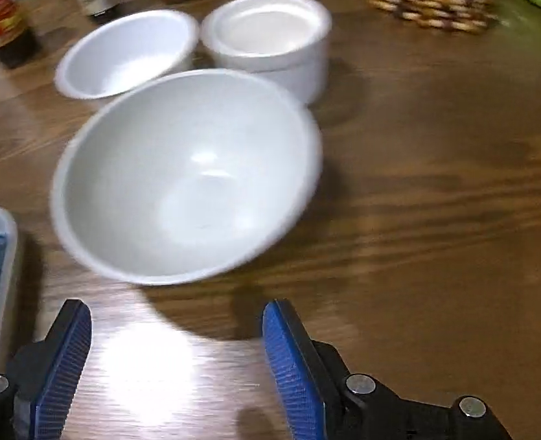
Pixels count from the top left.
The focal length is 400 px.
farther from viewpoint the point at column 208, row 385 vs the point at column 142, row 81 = The point at column 142, row 81
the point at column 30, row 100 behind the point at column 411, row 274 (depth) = 12.9 cm
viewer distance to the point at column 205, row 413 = 18.5 cm
